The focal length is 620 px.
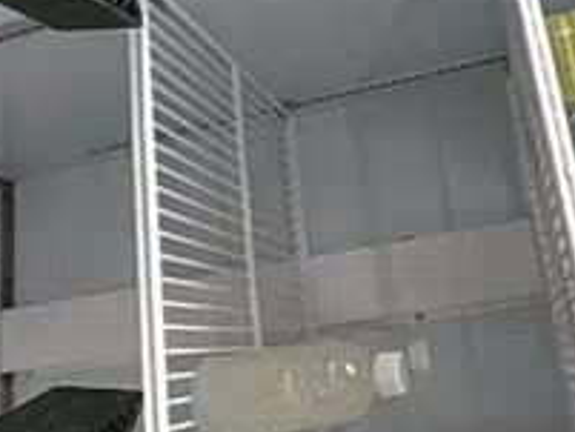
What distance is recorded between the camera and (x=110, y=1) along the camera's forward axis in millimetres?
158

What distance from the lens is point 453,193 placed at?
2.384 ft

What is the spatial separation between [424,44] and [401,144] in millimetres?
141

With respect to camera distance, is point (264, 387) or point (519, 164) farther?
point (519, 164)

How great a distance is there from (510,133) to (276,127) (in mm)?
292

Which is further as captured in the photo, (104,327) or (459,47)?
(104,327)

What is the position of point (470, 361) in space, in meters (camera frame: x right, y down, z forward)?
(0.206, 0.164, 0.681)

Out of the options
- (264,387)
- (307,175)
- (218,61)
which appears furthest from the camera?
(307,175)

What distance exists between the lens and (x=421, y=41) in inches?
25.62

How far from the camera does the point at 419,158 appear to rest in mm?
748

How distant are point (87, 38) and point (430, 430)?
0.538 metres

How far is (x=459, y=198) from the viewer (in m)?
0.723

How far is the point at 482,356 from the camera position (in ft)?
2.223

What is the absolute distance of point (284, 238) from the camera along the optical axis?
0.767m

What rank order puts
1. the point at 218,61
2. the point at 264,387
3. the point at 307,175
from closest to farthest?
the point at 264,387 < the point at 218,61 < the point at 307,175

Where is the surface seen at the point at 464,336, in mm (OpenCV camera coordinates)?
(202, 137, 688)

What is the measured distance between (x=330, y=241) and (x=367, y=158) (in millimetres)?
113

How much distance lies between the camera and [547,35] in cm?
38.6

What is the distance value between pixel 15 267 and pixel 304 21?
59.6 cm

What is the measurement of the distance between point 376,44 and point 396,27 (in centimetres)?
3.7

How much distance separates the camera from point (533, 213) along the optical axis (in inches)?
25.85

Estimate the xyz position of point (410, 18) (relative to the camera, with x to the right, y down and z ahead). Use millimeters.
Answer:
(123, -197, 606)
